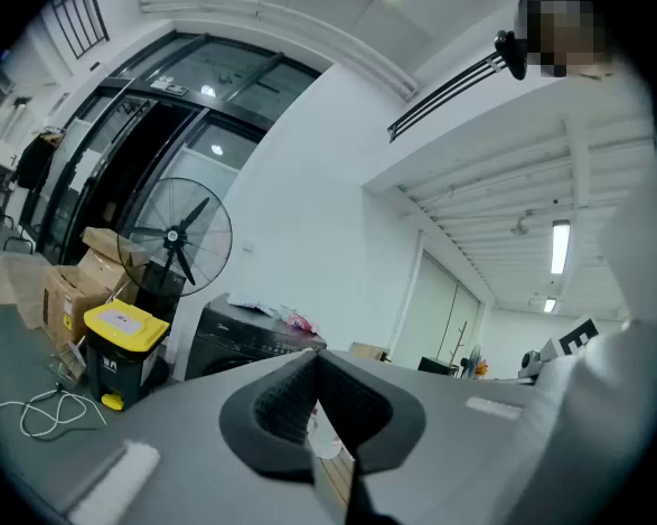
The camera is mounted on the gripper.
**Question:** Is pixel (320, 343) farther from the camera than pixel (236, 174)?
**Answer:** No

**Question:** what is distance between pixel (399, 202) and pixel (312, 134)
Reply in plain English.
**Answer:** I get 133 cm.

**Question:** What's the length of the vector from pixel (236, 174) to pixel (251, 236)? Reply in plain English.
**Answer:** Around 87 cm, point to point.

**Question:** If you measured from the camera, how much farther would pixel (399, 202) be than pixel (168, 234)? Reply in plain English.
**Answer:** Roughly 131 cm.

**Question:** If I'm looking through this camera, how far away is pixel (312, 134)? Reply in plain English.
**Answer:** It's 163 cm away.

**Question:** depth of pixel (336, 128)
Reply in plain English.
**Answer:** It's roughly 177 cm from the lens.

